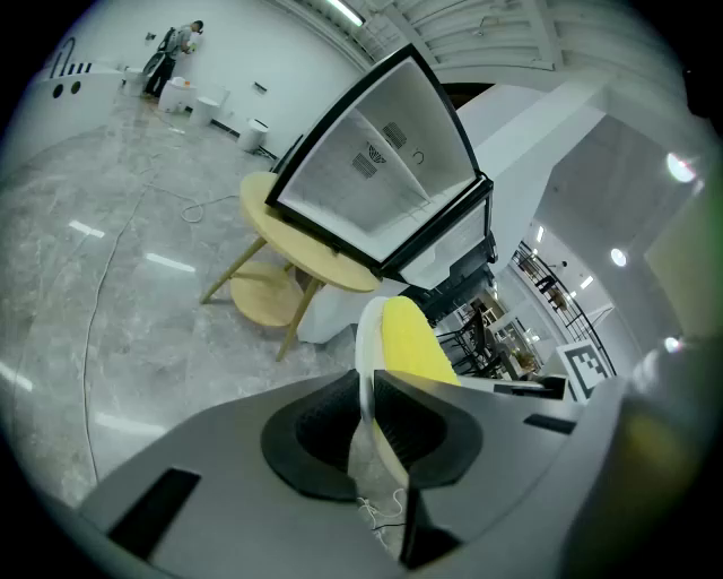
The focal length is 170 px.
From where the picture was taken, the corn at column 412, row 340 is about 5 in away.
From the viewpoint, the surface at column 338, row 181 is farther than the surface at column 323, row 215 by approximately 3 in.
The distance between the camera and the surface at column 487, row 276 comes out to 67 in.
The surface at column 503, row 198 sits 24 in from the camera.
